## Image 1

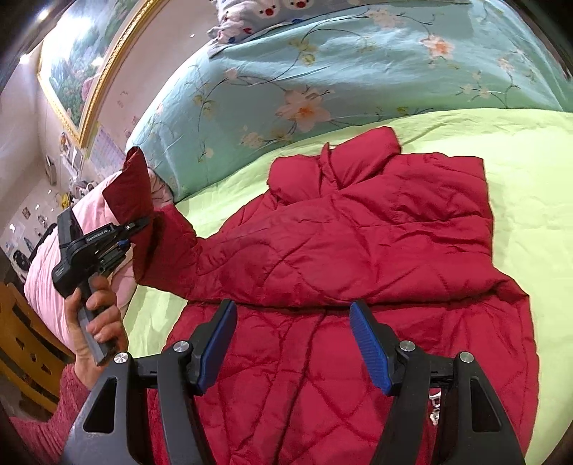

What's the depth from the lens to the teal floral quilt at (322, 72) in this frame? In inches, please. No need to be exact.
13
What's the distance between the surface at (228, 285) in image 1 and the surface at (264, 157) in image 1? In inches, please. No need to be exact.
13
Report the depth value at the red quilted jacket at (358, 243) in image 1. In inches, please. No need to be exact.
9
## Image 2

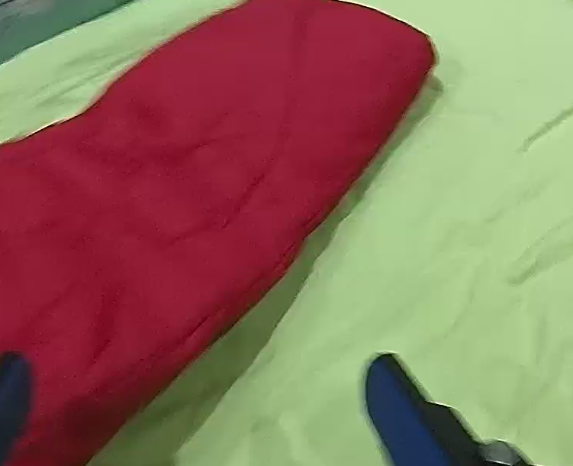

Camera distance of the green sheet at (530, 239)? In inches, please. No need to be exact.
8
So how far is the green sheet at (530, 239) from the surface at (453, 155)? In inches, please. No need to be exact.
2
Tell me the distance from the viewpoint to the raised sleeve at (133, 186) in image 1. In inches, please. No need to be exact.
10
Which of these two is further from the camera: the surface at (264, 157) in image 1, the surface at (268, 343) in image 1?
surface at (264, 157) in image 1
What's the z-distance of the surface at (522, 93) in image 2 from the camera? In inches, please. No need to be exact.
9
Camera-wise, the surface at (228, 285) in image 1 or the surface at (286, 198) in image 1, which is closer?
surface at (228, 285) in image 1
